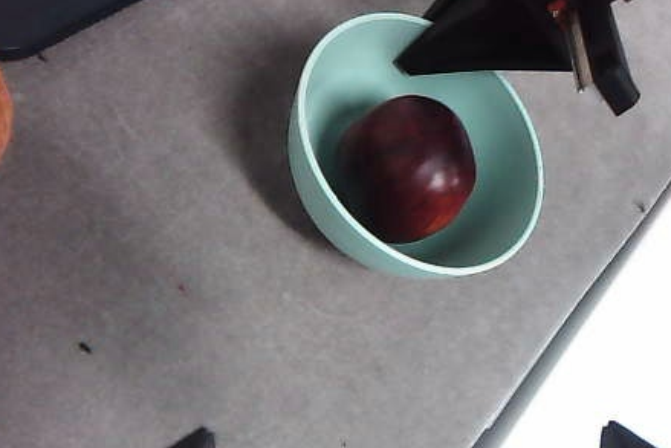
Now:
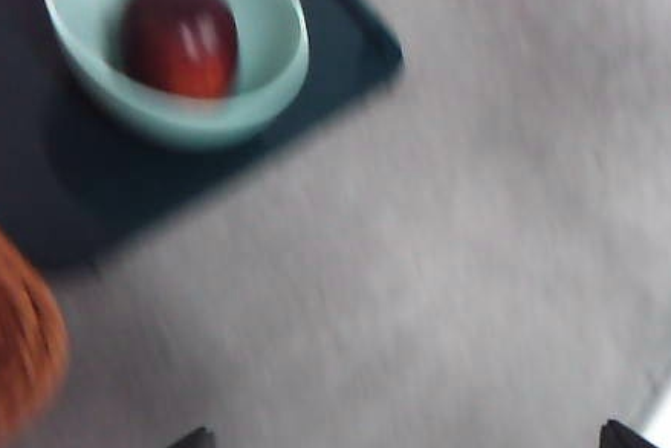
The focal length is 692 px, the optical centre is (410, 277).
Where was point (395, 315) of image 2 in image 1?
hidden
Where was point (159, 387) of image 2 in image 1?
[128, 195]
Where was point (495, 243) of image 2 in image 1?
hidden
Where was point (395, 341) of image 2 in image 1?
hidden
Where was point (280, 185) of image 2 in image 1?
out of view
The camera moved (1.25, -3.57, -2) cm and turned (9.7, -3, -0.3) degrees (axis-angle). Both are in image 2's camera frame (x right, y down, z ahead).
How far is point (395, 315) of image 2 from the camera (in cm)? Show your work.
Match in image 1: hidden, so can't triangulate
Estimated depth ≈ 38.9 cm
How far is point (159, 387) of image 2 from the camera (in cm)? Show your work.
Match in image 1: (128, 195)
Lens distortion: small
With the camera's turn undone = (128, 195) rotated by (-9.7, 3, 0.3) degrees = (171, 312)
Shift in y = 312 - 387 = -75 px
Pixels from centre = 312 - 277 = 35 px
Depth = (focal length × move down - pixels from centre × move ahead) / shift = (692 × (-3.57) - 35 × (-2)) / (-75) = (-2470.44 - (-70)) / (-75) = -2400.44 / (-75) = 32.0 cm
